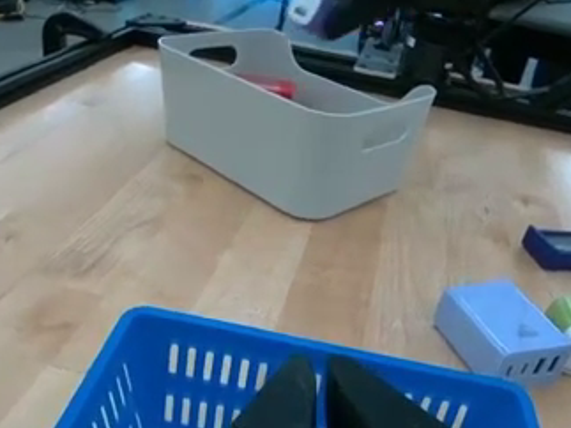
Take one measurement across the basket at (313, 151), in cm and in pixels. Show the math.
True span ≈ 20.7 cm
Opposite edges: (163, 79), (406, 167)
Apparent span = √((406 − 163)² + (167 − 79)²) = 258 px
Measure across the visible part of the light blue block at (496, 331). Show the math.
True span ≈ 7.0 cm
Opposite edges: (453, 288), (548, 383)
Apparent span = √((548 − 453)² + (383 − 288)²) = 134 px
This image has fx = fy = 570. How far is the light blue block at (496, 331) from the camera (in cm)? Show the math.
Distance from the camera = focal length × true span / apparent span = 570 × 7.0 / 134 = 29.8 cm
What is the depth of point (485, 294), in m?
0.322
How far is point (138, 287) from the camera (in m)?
0.333
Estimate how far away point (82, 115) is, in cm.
53.0
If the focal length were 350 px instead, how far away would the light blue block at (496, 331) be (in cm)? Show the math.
Distance from the camera = focal length × true span / apparent span = 350 × 7.0 / 134 = 18.3 cm
